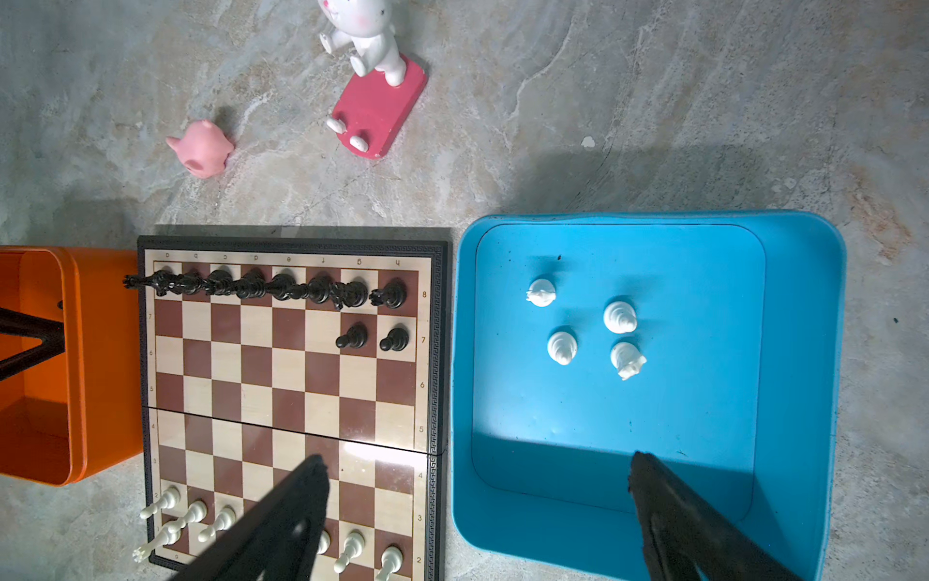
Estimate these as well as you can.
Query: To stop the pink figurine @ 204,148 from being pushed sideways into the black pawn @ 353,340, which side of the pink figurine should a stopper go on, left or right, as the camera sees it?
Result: right
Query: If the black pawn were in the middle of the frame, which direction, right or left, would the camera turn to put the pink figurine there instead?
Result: left
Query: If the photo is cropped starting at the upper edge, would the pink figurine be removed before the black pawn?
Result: yes
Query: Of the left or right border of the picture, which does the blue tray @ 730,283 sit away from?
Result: left
